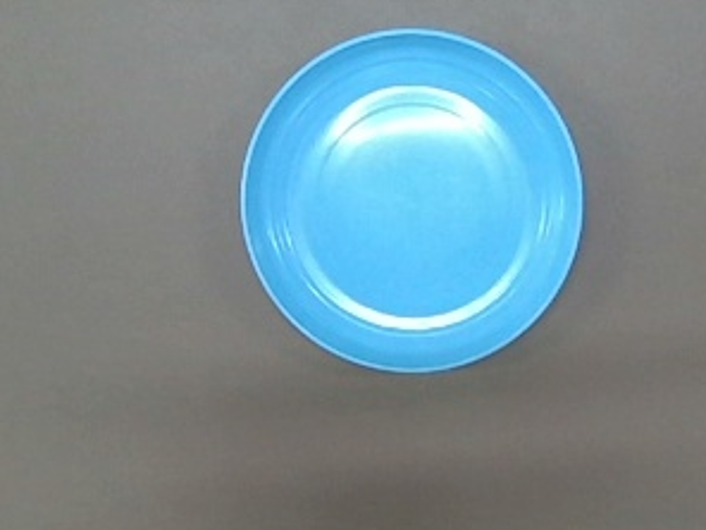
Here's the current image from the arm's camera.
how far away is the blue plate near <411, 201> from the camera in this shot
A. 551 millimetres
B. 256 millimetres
A

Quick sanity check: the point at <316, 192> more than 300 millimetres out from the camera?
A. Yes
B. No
A

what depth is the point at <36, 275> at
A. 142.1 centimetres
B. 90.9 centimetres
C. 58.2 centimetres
C

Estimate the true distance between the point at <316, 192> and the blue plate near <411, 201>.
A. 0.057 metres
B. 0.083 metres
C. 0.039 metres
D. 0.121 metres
A

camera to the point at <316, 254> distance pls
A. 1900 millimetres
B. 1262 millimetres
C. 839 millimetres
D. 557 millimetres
D

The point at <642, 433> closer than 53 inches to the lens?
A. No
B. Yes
B

